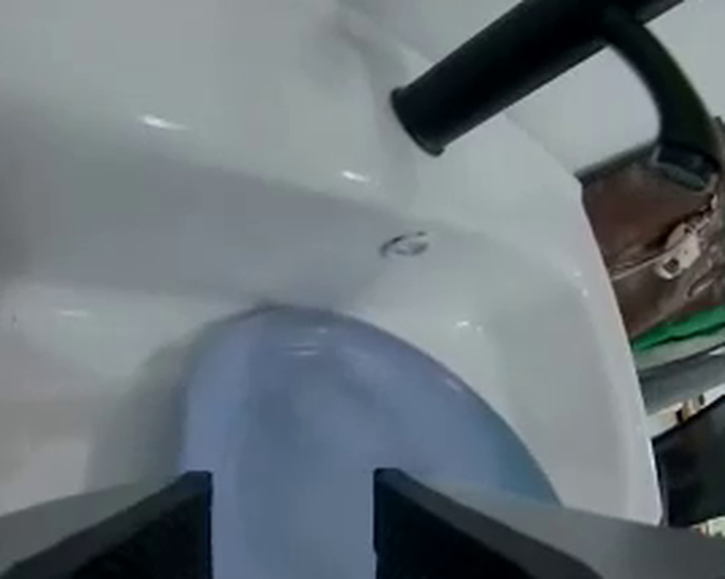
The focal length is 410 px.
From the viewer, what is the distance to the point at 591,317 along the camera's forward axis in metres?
0.402

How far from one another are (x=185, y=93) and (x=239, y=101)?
23 mm

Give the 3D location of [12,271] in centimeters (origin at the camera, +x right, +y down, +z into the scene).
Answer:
(-15.0, -0.7, 13.7)

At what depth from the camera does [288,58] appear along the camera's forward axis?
6.57 inches

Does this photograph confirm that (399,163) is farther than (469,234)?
No

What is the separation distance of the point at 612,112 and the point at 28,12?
0.503 metres

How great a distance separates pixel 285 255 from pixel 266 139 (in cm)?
7.0

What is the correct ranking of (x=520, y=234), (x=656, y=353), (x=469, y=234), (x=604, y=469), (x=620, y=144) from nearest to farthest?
(x=469, y=234)
(x=520, y=234)
(x=604, y=469)
(x=620, y=144)
(x=656, y=353)

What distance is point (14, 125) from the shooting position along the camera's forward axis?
89 millimetres

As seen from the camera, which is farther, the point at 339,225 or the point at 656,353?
the point at 656,353

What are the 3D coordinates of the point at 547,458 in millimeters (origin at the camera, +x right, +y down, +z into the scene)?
(192, 171, 397)

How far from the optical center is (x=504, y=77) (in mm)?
188

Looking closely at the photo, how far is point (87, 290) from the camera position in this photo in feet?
0.549

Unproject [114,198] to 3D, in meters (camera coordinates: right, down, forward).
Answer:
(-0.091, -0.034, 0.132)

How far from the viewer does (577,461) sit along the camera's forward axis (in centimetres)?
38.5

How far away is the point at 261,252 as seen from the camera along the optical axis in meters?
0.199

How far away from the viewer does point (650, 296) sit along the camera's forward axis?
0.580m

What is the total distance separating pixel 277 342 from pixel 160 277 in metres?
0.078

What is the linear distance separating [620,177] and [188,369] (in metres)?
0.558

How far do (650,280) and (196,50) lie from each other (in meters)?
0.645

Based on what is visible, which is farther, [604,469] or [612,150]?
[612,150]

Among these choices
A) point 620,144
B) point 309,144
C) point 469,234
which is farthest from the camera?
point 620,144

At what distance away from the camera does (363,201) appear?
193mm
